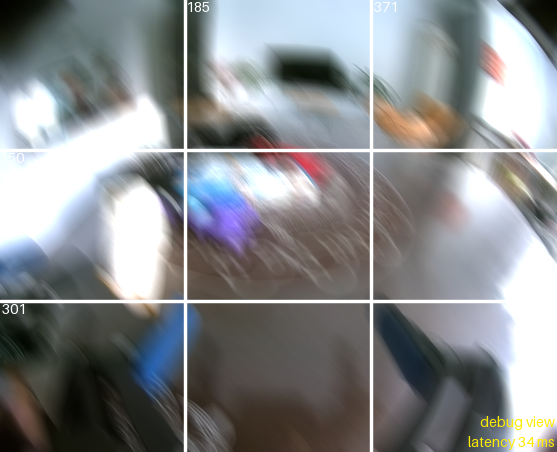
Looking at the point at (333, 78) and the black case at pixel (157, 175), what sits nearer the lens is the black case at pixel (157, 175).
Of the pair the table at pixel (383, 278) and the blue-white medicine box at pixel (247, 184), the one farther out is the blue-white medicine box.
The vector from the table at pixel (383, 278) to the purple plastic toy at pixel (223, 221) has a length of 113 mm.
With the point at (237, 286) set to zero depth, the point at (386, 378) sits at -39 mm.
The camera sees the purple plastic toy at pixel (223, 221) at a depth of 141 mm.
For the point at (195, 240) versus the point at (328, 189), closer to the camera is the point at (195, 240).
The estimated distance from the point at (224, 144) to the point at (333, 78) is 2802 mm.
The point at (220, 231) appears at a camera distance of 137 mm.
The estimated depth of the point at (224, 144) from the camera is 256 mm.
